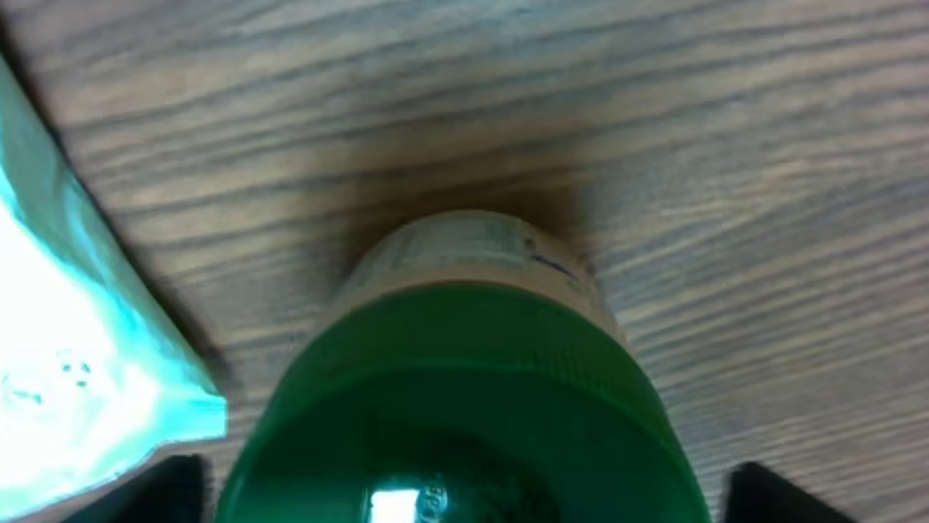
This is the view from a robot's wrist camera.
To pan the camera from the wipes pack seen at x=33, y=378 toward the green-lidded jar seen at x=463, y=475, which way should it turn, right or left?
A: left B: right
B

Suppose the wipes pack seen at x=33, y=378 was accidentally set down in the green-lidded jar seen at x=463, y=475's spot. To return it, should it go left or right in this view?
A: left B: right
A

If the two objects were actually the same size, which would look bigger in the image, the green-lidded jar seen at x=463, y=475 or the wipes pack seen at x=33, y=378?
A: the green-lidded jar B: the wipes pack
A

